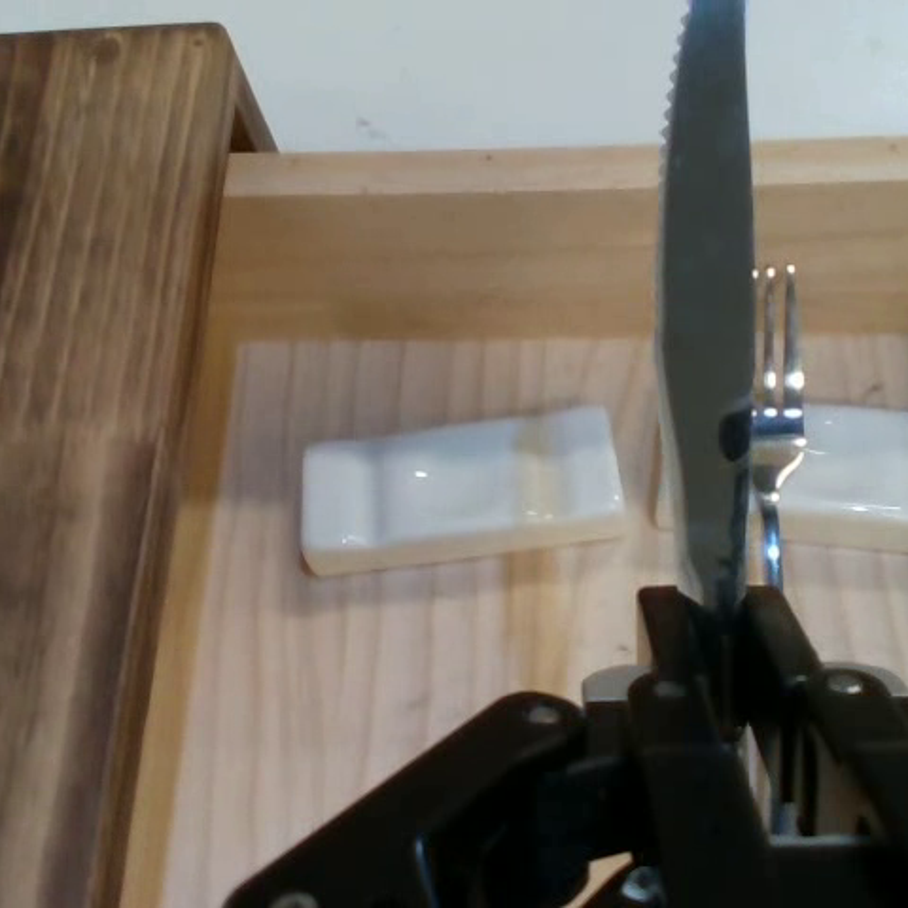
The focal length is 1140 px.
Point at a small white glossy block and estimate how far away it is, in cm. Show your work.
Pixel: (496, 487)
Edges: (303, 512), (617, 470)
Span in the image = sqrt((617 - 303)**2 + (512 - 470)**2) = 317 px
True span ~ 10.2 cm
Distance = focal length * true span / span in the image = 1140 * 10.2 / 317 = 36.7 cm
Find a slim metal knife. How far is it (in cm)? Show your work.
Pixel: (706, 250)
Edges: (659, 307), (753, 307)
Span in the image = 753 - 659 = 94 px
True span ~ 1.2 cm
Distance = focal length * true span / span in the image = 1140 * 1.2 / 94 = 14.6 cm
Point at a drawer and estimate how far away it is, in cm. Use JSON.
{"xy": [400, 292], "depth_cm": 38.1}
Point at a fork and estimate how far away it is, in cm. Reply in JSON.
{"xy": [778, 420], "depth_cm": 35.9}
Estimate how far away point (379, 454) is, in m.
0.38
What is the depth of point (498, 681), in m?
0.36
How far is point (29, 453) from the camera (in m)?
0.28
